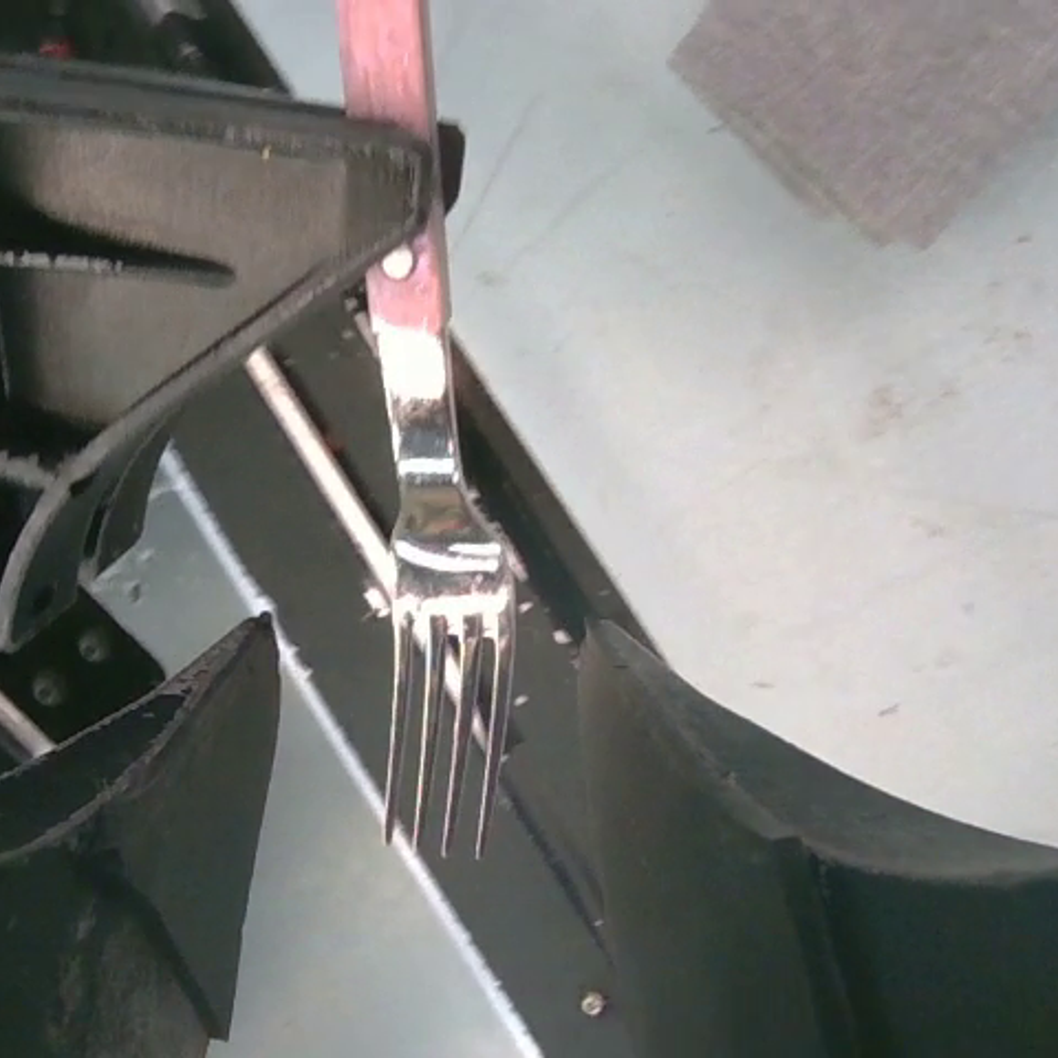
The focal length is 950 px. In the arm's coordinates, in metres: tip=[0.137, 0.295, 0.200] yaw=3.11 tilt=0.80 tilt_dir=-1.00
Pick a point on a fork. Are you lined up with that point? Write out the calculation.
Fork: at (457, 594)
Going straight down, the gripper lands at: (470, 609)
Offset right in the picture ≈ -0.002 m
Offset up in the picture ≈ 0.003 m
Picture right, in the arm's axes = (cos(yaw), sin(yaw)) = (cos(3.11), sin(3.11)) = (-1.000, 0.032)
Picture up, in the arm's axes = (-sin(yaw), cos(yaw)) = (-0.032, -1.000)
Move = offset right × picture right + offset up × picture up = -0.002 × (-1.000, 0.032) + 0.003 × (-0.032, -1.000) = (0.002, -0.003) m
Target = tip + move = (0.137, 0.295) + (0.002, -0.003) = (0.139, 0.292) m
Distance to move = √(0.002² + (-0.003)²) = 0.004 m
Lined up (within 0.02 m)? 0.004 < 0.02, so yes
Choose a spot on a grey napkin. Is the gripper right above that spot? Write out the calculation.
Grey napkin: at (878, 93)
Going straight down, the gripper lands at: (470, 609)
Offset right in the picture ≈ 0.039 m
Offset up in the picture ≈ 0.101 m
Picture right, in the arm's axes = (cos(yaw), sin(yaw)) = (cos(3.11), sin(3.11)) = (-1.000, 0.032)
Picture up, in the arm's axes = (-sin(yaw), cos(yaw)) = (-0.032, -1.000)
Move = offset right × picture right + offset up × picture up = 0.039 × (-1.000, 0.032) + 0.101 × (-0.032, -1.000) = (-0.042, -0.100) m
Target = tip + move = (0.137, 0.295) + (-0.042, -0.100) = (0.095, 0.195) m
Distance to move = √((-0.042)² + (-0.100)²) = 0.108 m
Lined up (within 0.02 m)? 0.108 ≥ 0.02, so no
